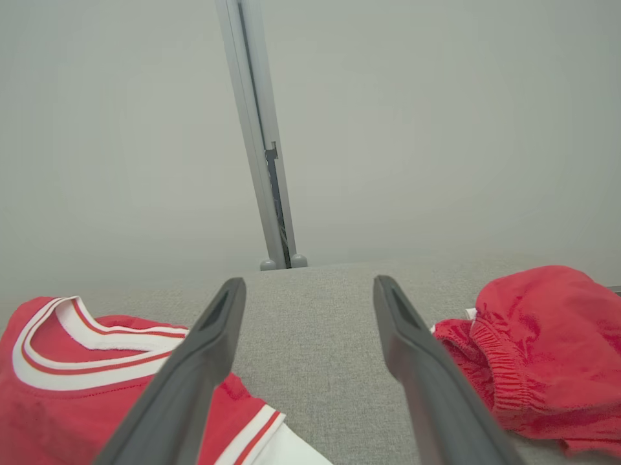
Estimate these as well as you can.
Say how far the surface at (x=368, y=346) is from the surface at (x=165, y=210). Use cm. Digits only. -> 59.5
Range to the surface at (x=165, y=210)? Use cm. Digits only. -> 71.1
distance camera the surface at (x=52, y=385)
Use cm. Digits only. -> 17.7
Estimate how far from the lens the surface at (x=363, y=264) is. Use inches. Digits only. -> 17.3
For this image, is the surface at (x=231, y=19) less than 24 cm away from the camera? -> No.
